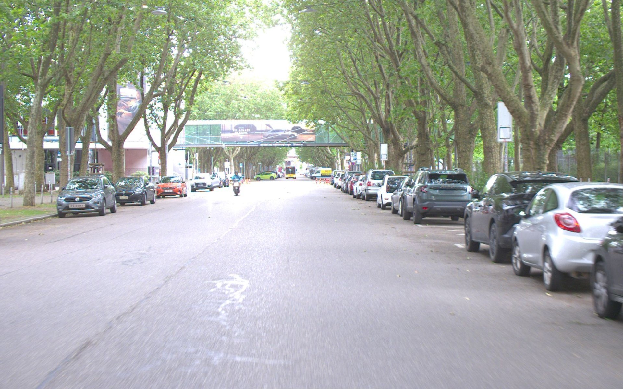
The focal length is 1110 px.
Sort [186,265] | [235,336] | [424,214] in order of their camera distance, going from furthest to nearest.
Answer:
[424,214] → [186,265] → [235,336]

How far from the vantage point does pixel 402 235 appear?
27.8m

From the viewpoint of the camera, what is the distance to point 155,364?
899 cm

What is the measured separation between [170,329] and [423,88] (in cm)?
4623

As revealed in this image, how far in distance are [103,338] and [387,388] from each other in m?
3.43

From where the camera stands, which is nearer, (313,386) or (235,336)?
(313,386)

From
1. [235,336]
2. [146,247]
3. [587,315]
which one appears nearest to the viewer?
[235,336]

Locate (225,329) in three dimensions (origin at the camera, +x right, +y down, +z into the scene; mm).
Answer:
(-833, 1378, 11115)

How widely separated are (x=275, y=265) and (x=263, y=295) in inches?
188

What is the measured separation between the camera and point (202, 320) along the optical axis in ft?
38.4

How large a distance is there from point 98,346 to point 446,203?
23442mm

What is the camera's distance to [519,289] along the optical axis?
15.9 meters

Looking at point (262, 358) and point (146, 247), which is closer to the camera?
point (262, 358)

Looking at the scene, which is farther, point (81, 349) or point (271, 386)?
point (81, 349)

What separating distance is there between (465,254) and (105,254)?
7049 mm

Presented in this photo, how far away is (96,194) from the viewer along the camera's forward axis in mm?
42292

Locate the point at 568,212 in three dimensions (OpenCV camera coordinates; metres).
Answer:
(3.58, 0.30, 15.41)

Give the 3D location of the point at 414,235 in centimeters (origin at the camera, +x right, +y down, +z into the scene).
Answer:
(266, 113, 2824)

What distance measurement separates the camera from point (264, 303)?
43.9 ft

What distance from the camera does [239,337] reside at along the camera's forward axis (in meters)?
10.5

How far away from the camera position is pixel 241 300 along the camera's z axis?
539 inches

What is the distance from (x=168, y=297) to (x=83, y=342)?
3717 mm

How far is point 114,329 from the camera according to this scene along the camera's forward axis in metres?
11.0
